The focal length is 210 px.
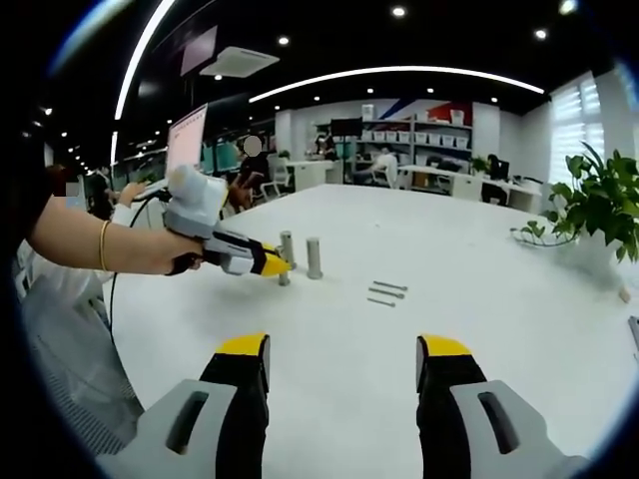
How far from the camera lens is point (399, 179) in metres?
4.207

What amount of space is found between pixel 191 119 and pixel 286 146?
5974mm

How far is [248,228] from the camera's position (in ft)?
1.829

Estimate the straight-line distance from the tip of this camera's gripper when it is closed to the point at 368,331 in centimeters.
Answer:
11.5

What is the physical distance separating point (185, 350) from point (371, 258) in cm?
33.5

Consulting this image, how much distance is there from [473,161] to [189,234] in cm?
359.6

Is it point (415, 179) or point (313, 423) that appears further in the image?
point (415, 179)

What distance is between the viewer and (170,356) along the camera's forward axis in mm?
167

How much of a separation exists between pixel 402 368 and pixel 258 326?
172mm

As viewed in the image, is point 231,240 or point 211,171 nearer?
point 231,240

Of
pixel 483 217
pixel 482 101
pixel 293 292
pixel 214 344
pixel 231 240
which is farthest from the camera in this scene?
pixel 482 101

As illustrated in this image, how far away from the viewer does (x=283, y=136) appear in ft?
19.035

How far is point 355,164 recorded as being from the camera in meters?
4.936

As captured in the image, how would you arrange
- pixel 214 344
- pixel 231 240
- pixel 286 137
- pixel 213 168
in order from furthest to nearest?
1. pixel 286 137
2. pixel 213 168
3. pixel 231 240
4. pixel 214 344

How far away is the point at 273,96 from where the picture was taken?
4.846m

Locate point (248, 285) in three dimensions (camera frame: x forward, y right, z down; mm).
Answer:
(311, -134, 66)

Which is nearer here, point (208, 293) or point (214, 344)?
point (214, 344)

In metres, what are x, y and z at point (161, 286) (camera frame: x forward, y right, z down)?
(0.291, -0.318, 0.079)

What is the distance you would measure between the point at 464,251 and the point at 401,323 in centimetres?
27.4

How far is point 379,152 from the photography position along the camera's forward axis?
5.013m

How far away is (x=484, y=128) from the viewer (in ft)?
11.498

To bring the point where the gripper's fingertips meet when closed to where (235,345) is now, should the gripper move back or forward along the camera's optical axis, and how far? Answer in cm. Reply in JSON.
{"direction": "back", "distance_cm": 4.0}

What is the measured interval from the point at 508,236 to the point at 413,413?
23.84 inches

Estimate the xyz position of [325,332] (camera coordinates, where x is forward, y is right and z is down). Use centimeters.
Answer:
(22.8, -0.8, 10.1)

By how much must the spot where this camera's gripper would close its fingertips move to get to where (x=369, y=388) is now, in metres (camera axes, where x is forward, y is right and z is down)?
(0.033, 0.030, 0.070)

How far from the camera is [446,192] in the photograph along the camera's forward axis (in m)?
3.761

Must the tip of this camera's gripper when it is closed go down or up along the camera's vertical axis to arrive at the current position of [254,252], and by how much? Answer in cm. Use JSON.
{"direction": "up", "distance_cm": 5.1}
